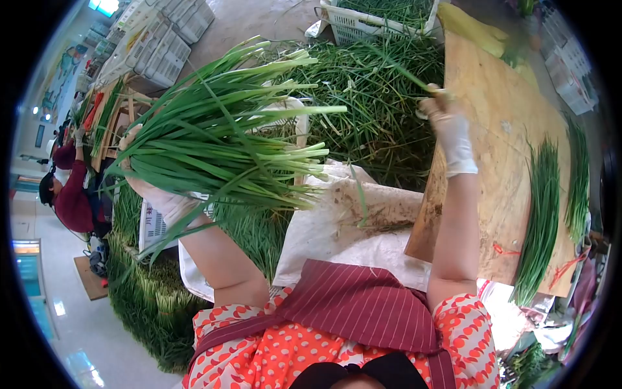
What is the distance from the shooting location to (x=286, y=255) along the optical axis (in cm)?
39.0

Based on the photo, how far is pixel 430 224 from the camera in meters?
0.314

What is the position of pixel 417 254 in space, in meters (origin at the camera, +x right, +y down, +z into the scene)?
(0.189, 0.110, 0.314)

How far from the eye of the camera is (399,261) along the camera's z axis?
0.341 meters

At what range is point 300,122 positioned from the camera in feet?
1.681

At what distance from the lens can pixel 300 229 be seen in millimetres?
397

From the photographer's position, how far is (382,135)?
54.0cm

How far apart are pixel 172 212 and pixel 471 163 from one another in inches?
15.80

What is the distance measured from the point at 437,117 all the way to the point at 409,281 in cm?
28.0

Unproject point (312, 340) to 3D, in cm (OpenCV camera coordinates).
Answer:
(-0.1, 16.3, 17.8)

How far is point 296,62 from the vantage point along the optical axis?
0.196 metres

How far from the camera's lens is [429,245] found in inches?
12.33

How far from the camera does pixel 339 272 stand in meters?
0.262

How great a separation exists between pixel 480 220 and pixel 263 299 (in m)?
0.417

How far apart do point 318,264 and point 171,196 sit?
227 millimetres

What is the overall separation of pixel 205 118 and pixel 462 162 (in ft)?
1.106

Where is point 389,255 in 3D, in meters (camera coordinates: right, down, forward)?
(0.148, 0.120, 0.355)
